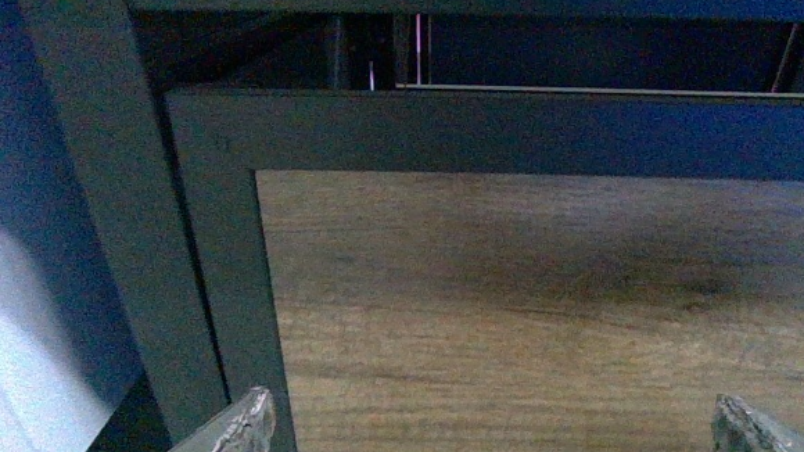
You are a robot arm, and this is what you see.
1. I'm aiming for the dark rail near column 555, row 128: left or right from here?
right
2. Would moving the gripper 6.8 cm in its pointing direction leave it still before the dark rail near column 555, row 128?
yep
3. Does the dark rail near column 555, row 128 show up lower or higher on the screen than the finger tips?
higher
